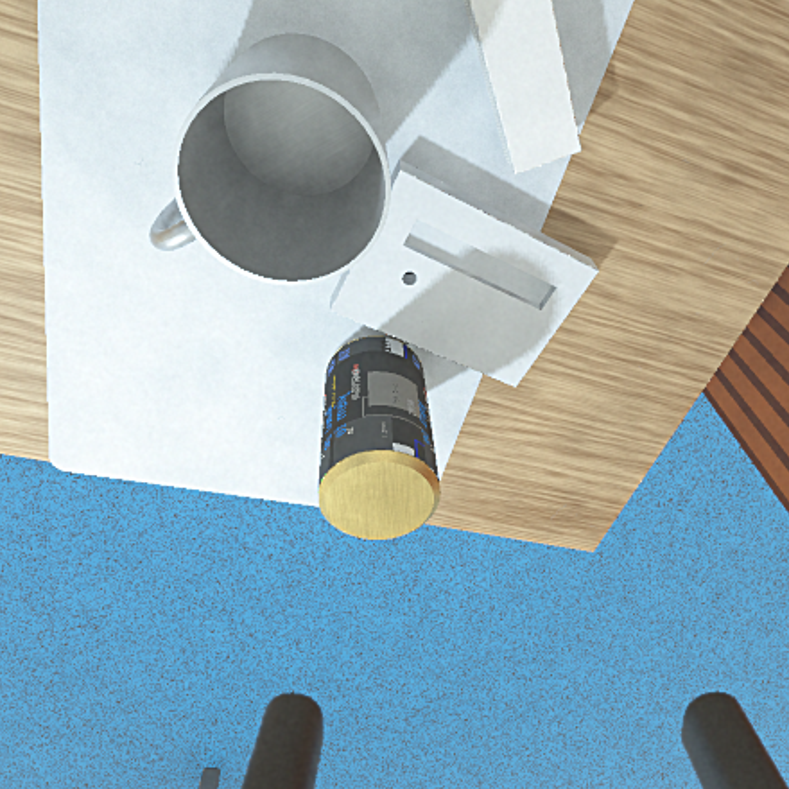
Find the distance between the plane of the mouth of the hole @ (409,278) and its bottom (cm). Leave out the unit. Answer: 1.4
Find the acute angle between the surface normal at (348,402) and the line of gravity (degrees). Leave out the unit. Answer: 90
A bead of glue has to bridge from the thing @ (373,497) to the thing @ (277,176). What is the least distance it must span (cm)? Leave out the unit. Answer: 9.2
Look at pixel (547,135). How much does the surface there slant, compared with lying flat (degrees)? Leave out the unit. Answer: 0
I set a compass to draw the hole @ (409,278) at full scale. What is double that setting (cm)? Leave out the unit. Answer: 0.9
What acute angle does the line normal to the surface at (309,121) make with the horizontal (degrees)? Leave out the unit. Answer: 90
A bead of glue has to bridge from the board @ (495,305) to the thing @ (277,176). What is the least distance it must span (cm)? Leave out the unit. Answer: 1.3
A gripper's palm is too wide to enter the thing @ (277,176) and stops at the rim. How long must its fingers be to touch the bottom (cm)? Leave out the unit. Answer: 10.4
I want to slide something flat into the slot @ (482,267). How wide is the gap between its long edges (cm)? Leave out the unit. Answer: 1.8
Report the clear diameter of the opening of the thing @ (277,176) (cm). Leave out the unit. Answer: 8.2
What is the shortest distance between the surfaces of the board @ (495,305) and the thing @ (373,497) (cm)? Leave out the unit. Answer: 0.8
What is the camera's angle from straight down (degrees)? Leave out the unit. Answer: 36
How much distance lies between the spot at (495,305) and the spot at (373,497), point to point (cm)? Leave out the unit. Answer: 14.2
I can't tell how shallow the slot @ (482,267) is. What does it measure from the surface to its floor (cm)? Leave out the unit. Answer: 0.7
